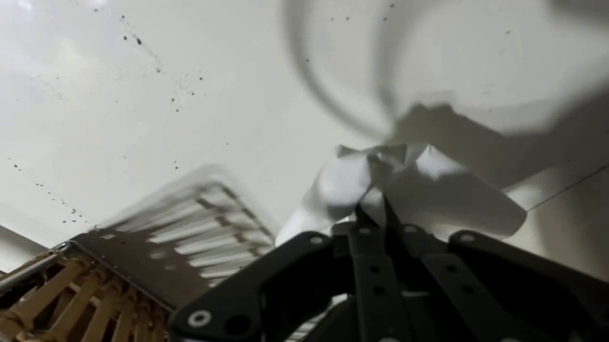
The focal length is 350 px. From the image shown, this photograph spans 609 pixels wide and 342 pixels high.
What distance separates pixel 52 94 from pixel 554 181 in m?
0.298

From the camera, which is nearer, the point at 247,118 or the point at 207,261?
the point at 247,118

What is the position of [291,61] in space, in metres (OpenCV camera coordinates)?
(-0.008, -0.057, 0.177)

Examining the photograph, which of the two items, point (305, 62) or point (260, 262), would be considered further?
point (305, 62)

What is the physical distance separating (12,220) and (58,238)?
0.030 meters

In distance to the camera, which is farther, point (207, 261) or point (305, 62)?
point (207, 261)

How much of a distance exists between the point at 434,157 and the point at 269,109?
9.1 cm

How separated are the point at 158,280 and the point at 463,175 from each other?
23.4 cm

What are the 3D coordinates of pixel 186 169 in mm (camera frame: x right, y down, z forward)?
(-74, -2, 214)

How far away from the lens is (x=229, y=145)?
0.672 ft

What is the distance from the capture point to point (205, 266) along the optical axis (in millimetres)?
265

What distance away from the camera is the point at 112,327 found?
8.68 inches

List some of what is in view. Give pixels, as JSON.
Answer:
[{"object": "napkin", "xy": [423, 199]}]

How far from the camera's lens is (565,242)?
254mm

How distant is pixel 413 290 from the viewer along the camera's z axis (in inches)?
4.23

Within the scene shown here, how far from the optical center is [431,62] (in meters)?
0.178

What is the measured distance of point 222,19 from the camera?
6.49 inches

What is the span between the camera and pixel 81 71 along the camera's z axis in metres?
0.178
